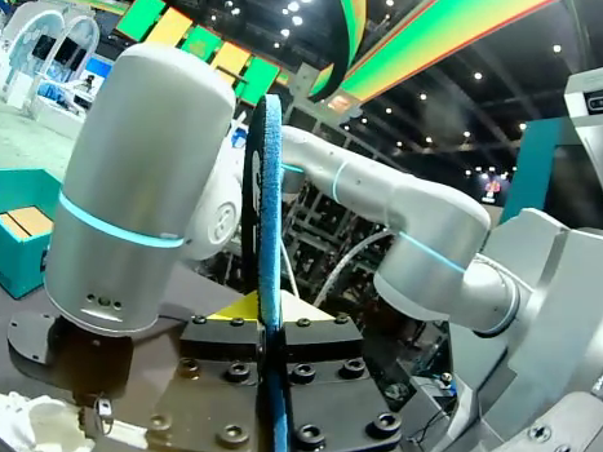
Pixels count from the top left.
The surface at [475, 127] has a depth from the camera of 5.21 m.
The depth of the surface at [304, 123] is 2.23 m.
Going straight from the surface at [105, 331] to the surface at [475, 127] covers 7.02 m.
